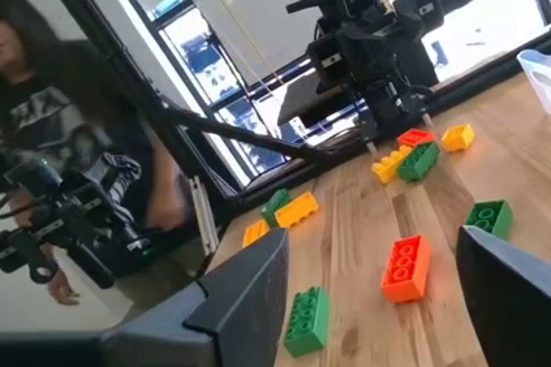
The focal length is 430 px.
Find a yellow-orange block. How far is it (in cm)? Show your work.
Location: (301, 207)
Endpoints: (278, 221), (314, 199)
Size in pixels = √((314 − 278)² + (221 − 199)²) = 42 px
Actual size ≈ 6.5 cm
Depth = focal length × actual size ÷ size in pixels = 430 × 6.5 ÷ 42 = 66.5 cm
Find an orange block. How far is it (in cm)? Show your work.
Location: (403, 280)
Endpoints: (387, 265), (427, 272)
Size in pixels = √((427 − 387)² + (272 − 265)²) = 41 px
Actual size ≈ 3.6 cm
Depth = focal length × actual size ÷ size in pixels = 430 × 3.6 ÷ 41 = 37.8 cm
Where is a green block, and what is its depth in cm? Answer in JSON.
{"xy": [305, 340], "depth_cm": 37.2}
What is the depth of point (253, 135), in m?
0.765
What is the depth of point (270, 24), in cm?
322.3
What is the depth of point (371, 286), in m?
0.415
